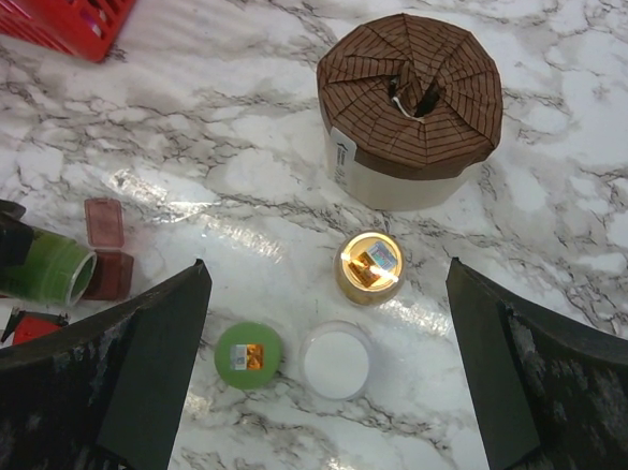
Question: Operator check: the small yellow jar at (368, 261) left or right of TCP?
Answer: Right.

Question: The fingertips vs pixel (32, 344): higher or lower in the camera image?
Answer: Higher.

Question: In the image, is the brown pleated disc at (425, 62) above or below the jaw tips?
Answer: Above.

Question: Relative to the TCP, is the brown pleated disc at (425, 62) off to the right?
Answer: Yes.

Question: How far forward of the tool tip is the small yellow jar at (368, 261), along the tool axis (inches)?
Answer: 2.5in.

